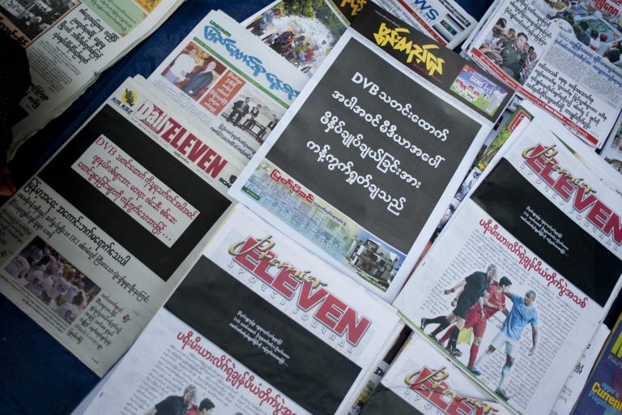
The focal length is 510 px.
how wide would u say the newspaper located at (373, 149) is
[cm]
Roughly 28.8 cm
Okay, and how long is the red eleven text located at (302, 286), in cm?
Roughly 23.0 cm
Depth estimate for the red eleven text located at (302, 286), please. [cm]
Roughly 75.3 cm
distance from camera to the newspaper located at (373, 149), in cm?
Roughly 81.1 cm
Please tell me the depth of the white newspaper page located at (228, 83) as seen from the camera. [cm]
Roughly 84.1 cm
